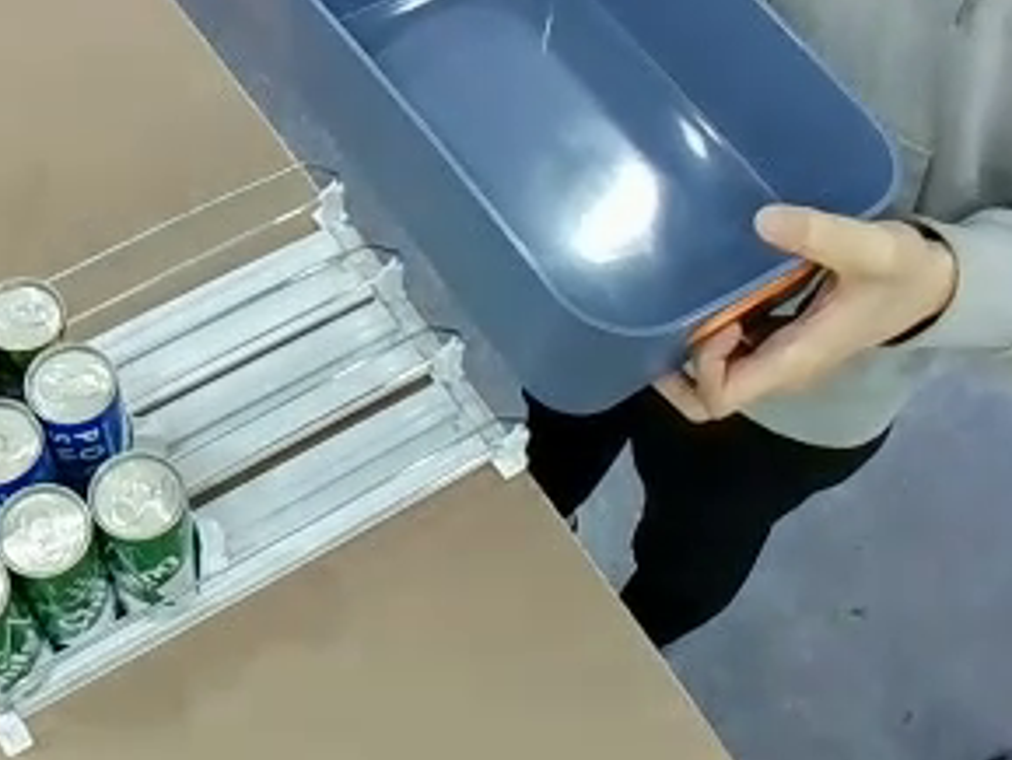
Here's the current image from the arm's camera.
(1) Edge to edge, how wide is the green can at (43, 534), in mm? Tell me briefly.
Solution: About 46 millimetres across.
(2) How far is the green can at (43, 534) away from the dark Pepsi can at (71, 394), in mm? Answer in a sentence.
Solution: I'd say 83 millimetres.
